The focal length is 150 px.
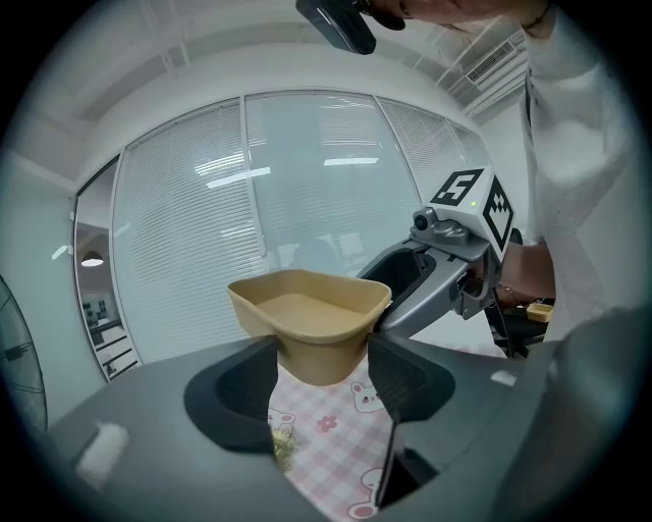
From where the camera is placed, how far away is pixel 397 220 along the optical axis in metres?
0.927

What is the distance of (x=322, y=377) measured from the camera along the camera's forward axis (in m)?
0.085

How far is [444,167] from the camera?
1.102 meters

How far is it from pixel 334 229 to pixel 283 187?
367mm

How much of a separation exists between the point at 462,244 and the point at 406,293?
0.238ft

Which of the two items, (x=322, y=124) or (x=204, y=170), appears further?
(x=322, y=124)

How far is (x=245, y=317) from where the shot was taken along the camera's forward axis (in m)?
0.112

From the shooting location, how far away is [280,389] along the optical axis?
1.005ft

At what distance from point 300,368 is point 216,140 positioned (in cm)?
122.5

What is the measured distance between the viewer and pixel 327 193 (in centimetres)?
82.6

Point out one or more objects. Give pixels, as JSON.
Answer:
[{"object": "container", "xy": [311, 321]}]

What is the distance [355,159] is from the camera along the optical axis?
0.872m

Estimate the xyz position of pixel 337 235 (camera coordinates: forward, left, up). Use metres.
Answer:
(0.834, -0.062, 0.145)

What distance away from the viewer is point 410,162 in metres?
0.970

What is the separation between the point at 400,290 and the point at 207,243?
2.904ft

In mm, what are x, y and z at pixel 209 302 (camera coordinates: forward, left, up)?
(677, 616, -217)

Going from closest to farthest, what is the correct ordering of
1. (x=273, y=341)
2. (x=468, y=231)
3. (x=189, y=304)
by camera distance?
1. (x=273, y=341)
2. (x=468, y=231)
3. (x=189, y=304)

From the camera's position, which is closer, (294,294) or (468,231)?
(468,231)
